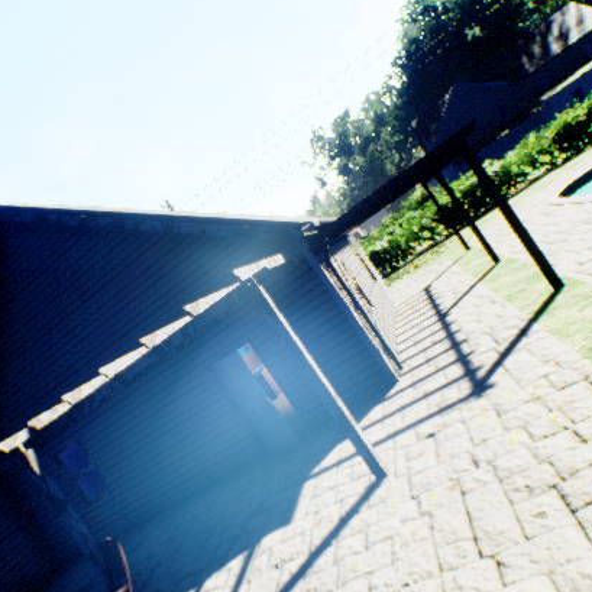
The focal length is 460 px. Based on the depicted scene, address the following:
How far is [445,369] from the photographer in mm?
8064

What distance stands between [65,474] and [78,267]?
521cm

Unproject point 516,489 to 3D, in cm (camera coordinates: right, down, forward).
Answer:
(195, 176, 431)

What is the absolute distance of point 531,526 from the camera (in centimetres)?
381

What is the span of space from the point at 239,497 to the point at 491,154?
59.4 meters

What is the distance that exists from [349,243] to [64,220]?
373 inches

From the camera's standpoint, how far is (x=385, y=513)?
5134 millimetres

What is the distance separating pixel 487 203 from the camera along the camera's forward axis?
25.6 metres

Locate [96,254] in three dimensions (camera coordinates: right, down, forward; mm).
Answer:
(-4344, -883, 9669)

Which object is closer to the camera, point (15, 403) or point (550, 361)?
point (550, 361)

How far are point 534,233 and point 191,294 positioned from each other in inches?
383

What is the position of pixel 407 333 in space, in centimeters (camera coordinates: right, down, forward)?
(272, 98, 1187)

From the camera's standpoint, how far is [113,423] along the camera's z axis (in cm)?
1028

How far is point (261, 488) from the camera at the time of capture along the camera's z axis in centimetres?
803

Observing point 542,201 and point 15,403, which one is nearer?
point 15,403

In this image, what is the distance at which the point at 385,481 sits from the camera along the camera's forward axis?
5.77m

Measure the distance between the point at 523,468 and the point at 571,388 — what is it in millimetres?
1313

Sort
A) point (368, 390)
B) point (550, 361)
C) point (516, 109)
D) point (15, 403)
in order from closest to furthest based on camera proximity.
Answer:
point (550, 361), point (368, 390), point (15, 403), point (516, 109)

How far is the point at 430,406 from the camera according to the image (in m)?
7.05

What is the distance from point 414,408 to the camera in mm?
7295

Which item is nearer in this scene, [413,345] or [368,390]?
[368,390]

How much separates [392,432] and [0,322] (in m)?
9.27

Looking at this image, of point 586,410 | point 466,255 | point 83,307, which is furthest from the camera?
point 466,255
